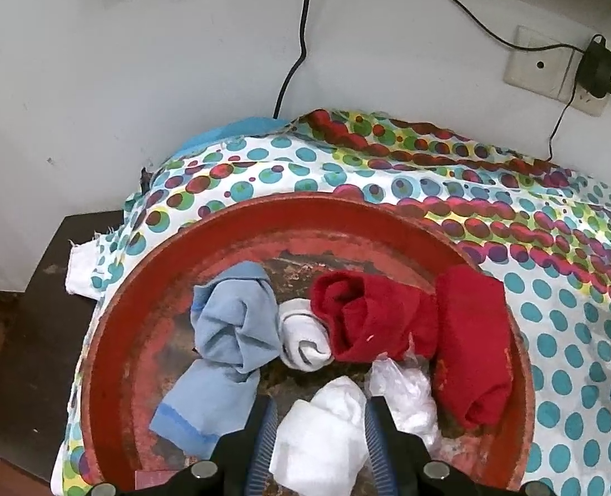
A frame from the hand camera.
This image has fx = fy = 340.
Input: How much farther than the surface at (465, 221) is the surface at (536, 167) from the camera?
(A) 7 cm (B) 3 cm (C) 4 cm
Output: A
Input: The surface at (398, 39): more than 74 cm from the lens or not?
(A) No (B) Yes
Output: A
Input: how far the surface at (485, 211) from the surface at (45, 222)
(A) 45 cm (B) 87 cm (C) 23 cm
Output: B
